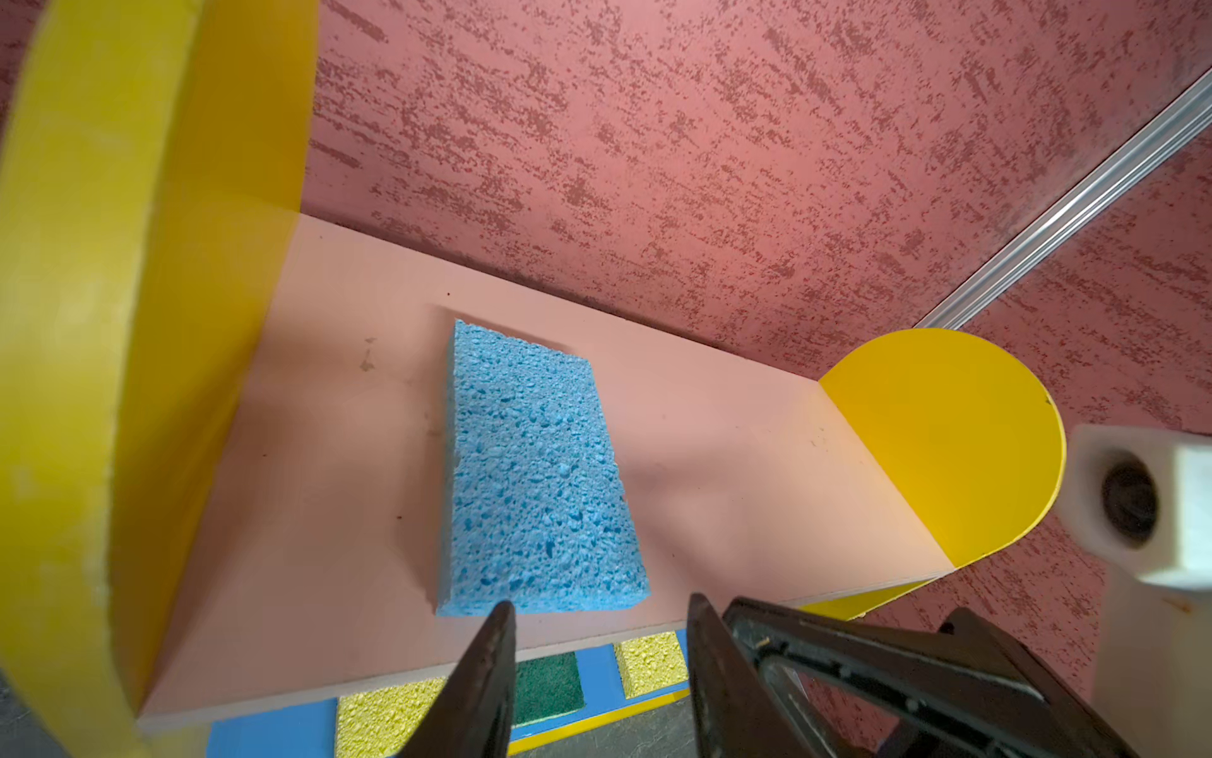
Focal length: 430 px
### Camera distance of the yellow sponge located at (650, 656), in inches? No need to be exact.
about 17 in

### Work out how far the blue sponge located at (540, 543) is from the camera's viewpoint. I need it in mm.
about 151 mm

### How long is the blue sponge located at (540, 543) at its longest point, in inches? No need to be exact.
about 5 in

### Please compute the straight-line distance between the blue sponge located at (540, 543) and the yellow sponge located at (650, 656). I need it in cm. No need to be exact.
about 37 cm

